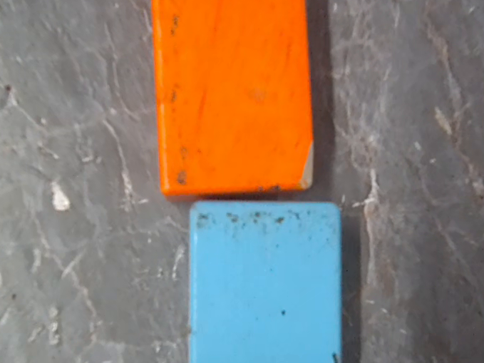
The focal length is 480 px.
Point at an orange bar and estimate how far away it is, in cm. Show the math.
Location: (231, 52)
Edge pixels: (152, 14), (305, 6)
Size in pixels = sqrt((305 - 152)**2 + (14 - 6)**2) = 153 px
Actual size ~ 2.9 cm
Distance from the camera = focal length * actual size / size in pixels = 480 * 2.9 / 153 = 9.1 cm
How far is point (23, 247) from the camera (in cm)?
9.7
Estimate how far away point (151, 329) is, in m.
0.100
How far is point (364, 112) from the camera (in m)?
0.107
